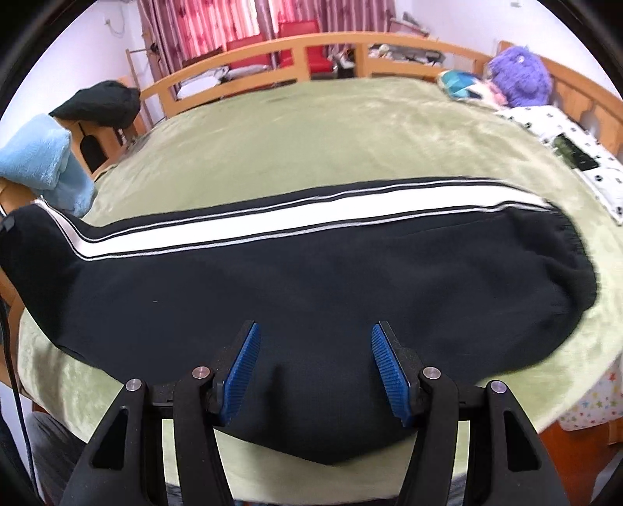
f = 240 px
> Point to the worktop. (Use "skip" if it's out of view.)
skip
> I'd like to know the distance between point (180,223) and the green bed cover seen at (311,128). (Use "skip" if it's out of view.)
380mm
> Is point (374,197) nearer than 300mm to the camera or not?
yes
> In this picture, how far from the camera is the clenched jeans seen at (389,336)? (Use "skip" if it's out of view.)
skip
